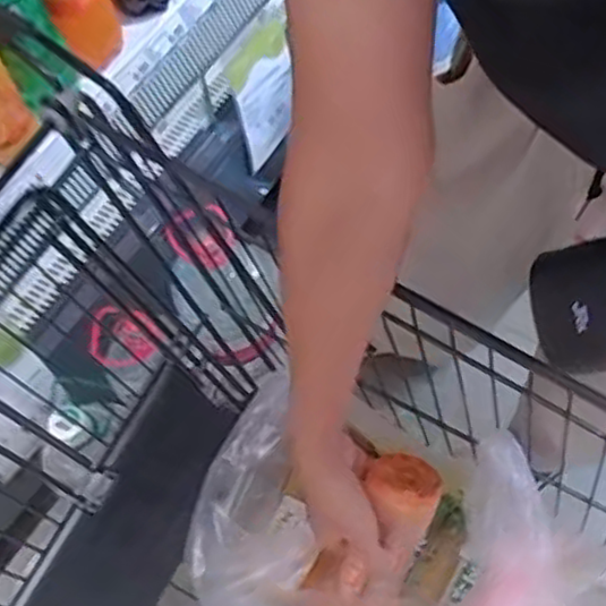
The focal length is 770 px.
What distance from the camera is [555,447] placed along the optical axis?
0.621 m

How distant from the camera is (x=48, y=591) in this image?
0.651 metres

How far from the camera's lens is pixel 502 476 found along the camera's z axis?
0.618 meters

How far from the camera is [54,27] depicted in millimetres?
1120

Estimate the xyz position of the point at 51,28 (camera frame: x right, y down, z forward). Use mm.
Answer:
(-318, -349, 1109)

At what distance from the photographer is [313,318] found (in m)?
0.512

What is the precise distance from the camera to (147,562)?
29.15 inches

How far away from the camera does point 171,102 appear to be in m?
1.278

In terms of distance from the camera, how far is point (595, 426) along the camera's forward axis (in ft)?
1.815

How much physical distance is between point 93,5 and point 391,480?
847 mm

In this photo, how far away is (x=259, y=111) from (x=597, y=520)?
84.0 cm

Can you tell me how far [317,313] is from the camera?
508mm

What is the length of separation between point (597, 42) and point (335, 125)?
14.8 cm

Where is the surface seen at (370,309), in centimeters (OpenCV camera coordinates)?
(4.8, 0.7, 51.7)

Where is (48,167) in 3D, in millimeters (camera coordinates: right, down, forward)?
(-355, -186, 1196)
